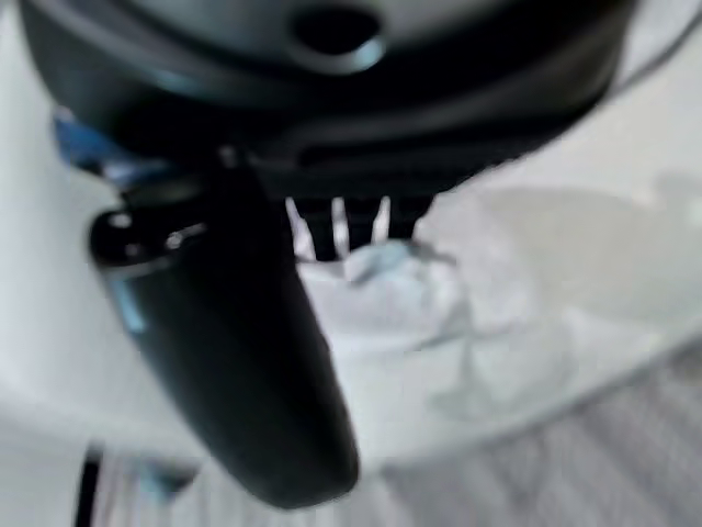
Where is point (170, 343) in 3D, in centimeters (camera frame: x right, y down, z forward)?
(-2.4, 0.9, 4.5)

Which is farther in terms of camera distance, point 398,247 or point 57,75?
point 398,247

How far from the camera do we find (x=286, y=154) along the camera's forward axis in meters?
0.064

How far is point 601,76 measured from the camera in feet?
0.201

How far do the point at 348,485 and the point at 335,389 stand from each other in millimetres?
31

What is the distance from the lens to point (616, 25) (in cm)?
6.3

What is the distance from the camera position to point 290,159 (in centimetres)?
6.5

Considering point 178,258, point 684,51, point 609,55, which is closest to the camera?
point 178,258

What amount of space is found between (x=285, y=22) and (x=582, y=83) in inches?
2.02

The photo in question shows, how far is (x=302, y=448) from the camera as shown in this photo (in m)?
0.064

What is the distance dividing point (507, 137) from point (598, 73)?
18 millimetres

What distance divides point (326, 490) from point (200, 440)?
0.096ft

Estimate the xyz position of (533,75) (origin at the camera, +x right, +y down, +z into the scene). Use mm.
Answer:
(29, -32, 53)

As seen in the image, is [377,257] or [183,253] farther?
[377,257]

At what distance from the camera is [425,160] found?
67 mm

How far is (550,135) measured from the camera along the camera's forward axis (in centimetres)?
6.6

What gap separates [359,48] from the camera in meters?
0.049

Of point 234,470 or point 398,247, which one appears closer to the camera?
point 234,470

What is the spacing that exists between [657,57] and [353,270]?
0.155 m

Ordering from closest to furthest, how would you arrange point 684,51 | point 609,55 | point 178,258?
point 178,258
point 609,55
point 684,51

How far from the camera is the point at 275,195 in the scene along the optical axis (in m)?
0.076

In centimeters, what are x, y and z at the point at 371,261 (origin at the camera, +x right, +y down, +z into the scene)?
(1.0, -0.6, 14.6)

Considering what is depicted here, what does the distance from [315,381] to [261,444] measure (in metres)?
0.015
